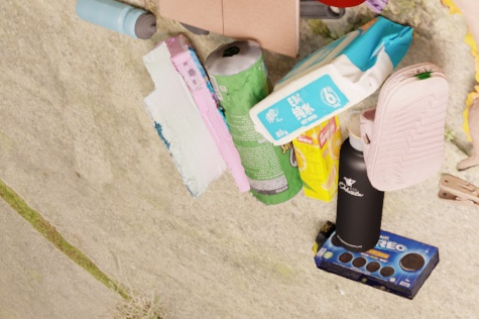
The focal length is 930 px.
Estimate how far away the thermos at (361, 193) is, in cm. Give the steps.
Edge pixels: (358, 117), (350, 250)
Physical size parallel to the image plane ~ 16.8 cm
Size in pixels = sqrt((358 - 350)**2 + (250 - 117)**2) = 133 px
Distance from the camera = focal length * physical size / size in pixels = 930 * 16.8 / 133 = 117.5 cm
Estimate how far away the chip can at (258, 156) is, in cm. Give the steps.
Edge pixels: (227, 42), (286, 201)
Physical size parallel to the image plane ~ 21.3 cm
Size in pixels = sqrt((286 - 227)**2 + (201 - 42)**2) = 170 px
Distance from the camera = focal length * physical size / size in pixels = 930 * 21.3 / 170 = 116.5 cm
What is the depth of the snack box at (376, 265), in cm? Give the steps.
Edge pixels: (324, 240), (429, 275)
Physical size parallel to the image plane ~ 14.9 cm
Size in pixels = sqrt((429 - 324)**2 + (275 - 240)**2) = 111 px
Distance from the camera = focal length * physical size / size in pixels = 930 * 14.9 / 111 = 124.8 cm
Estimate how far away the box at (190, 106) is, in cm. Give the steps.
Edge pixels: (178, 35), (241, 192)
Physical size parallel to the image plane ~ 23.0 cm
Size in pixels = sqrt((241 - 178)**2 + (192 - 35)**2) = 169 px
Distance from the camera = focal length * physical size / size in pixels = 930 * 23.0 / 169 = 126.6 cm
